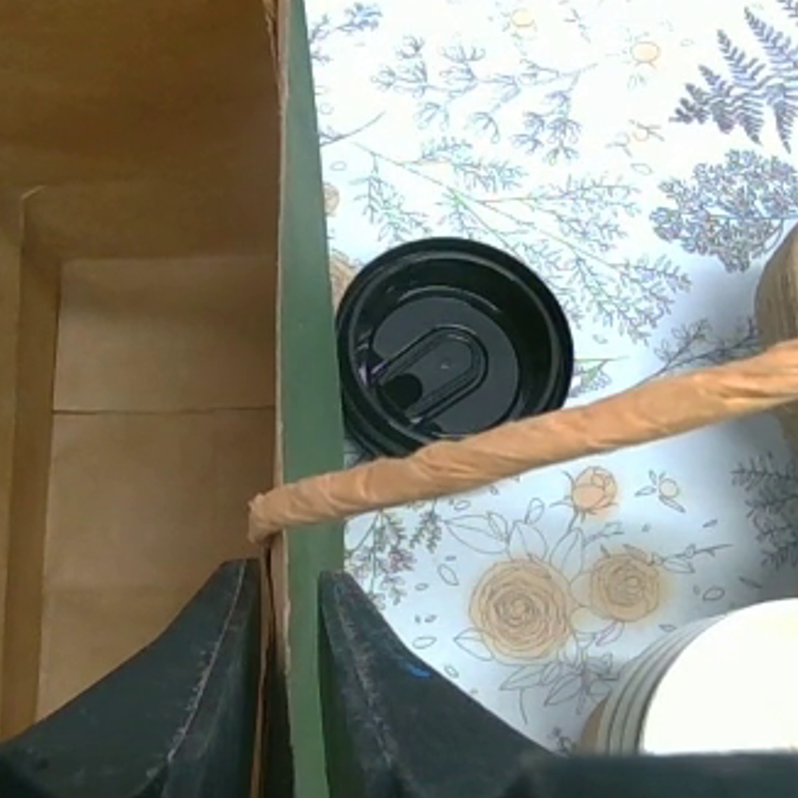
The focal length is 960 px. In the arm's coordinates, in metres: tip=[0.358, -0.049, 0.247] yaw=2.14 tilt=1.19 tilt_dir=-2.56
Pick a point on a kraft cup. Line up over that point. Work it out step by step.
Kraft cup: pixel (779, 674)
Going straight down, the gripper lands at: (287, 590)
Gap right in the picture ≈ 0.120 m
Gap up in the picture ≈ -0.002 m
Picture right, in the arm's axes = (cos(yaw), sin(yaw)) = (cos(2.14), sin(2.14)) = (-0.539, 0.842)
Picture up, in the arm's axes = (-sin(yaw), cos(yaw)) = (-0.842, -0.539)
Move = gap right * picture right + gap up * picture up = 0.120 * (-0.539, 0.842) + (-0.002) * (-0.842, -0.539) = (-0.063, 0.102) m
Target = tip + move = (0.358, -0.049) + (-0.063, 0.102) = (0.295, 0.053) m
Distance to move = sqrt((-0.063)^2 + 0.102^2) = 0.120 m
Lined up to begin with (within 0.02 m)? 0.120 >= 0.02, so no
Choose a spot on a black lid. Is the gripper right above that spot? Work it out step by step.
Black lid: pixel (452, 337)
Going straight down, the gripper lands at: (287, 590)
Gap right in the picture ≈ 0.054 m
Gap up in the picture ≈ 0.134 m
Picture right, in the arm's axes = (cos(yaw), sin(yaw)) = (cos(2.14), sin(2.14)) = (-0.539, 0.842)
Picture up, in the arm's axes = (-sin(yaw), cos(yaw)) = (-0.842, -0.539)
Move = gap right * picture right + gap up * picture up = 0.054 * (-0.539, 0.842) + 0.134 * (-0.842, -0.539) = (-0.142, -0.027) m
Target = tip + move = (0.358, -0.049) + (-0.142, -0.027) = (0.216, -0.076) m
Distance to move = sqrt((-0.142)^2 + (-0.027)^2) = 0.145 m
Lined up (within 0.02 m)? 0.145 >= 0.02, so no
